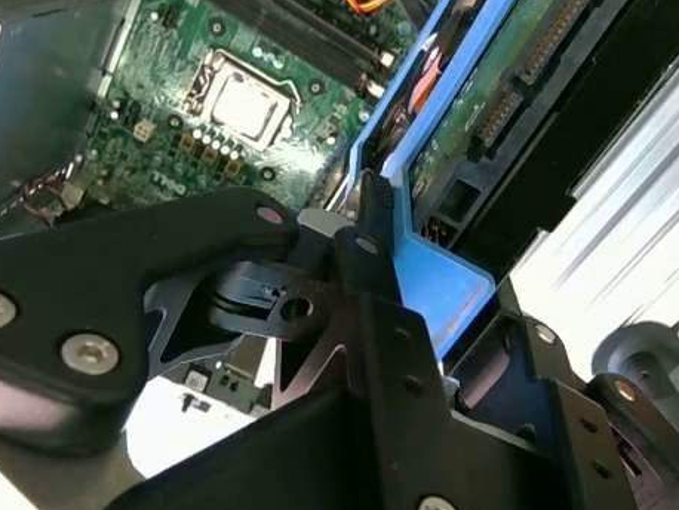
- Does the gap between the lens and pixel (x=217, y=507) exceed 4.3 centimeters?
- yes
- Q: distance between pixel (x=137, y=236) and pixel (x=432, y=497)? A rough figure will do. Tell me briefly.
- Approximately 6 centimeters.
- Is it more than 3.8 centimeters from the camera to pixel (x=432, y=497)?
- yes
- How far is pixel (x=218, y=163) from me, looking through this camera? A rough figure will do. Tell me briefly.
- 44 centimeters, roughly.
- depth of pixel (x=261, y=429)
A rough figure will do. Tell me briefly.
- The camera is 7 centimeters from pixel (x=261, y=429).
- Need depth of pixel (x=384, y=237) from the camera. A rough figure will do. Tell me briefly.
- Around 13 centimeters.
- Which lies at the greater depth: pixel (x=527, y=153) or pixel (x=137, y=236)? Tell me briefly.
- Pixel (x=527, y=153), by depth.
